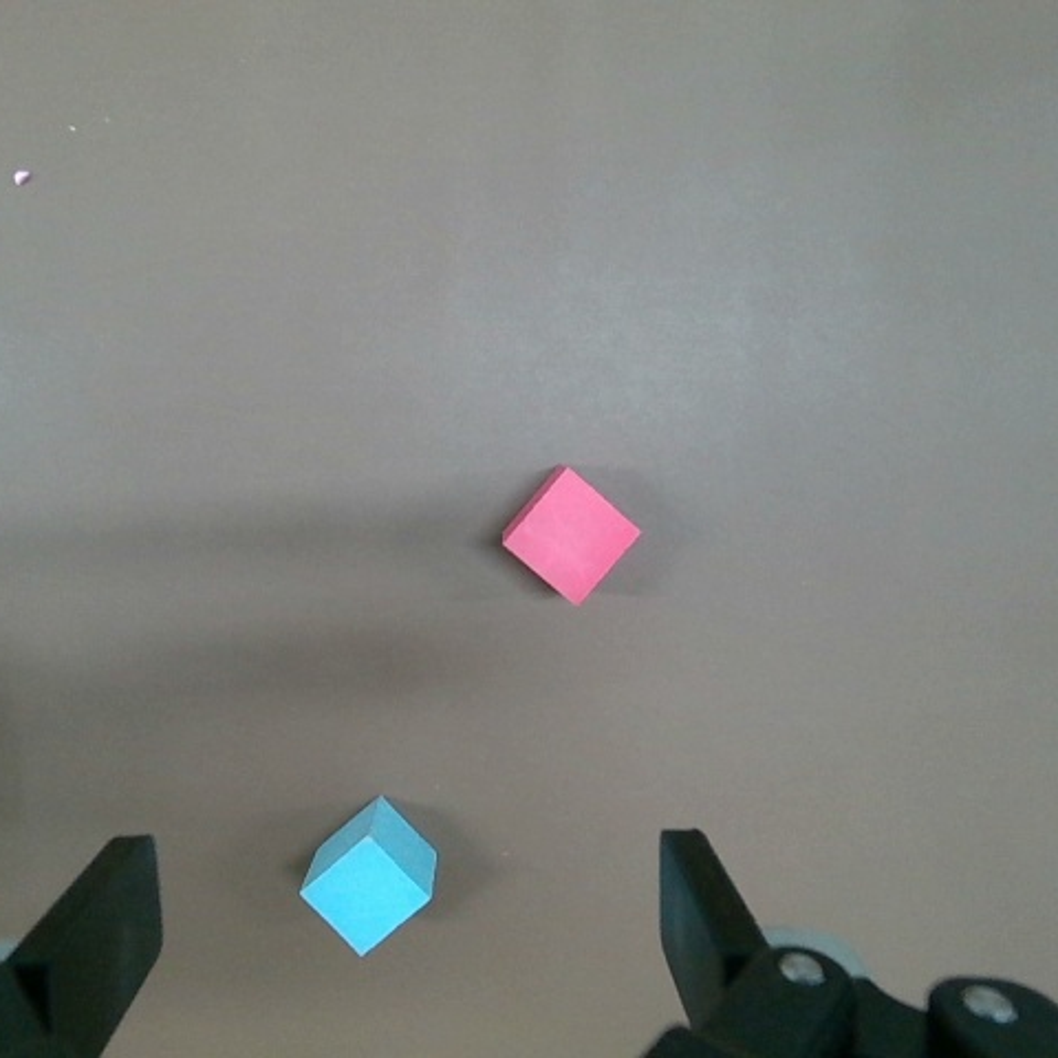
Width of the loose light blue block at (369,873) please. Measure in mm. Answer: 81 millimeters.
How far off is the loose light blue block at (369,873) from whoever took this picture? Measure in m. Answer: 0.536 meters.
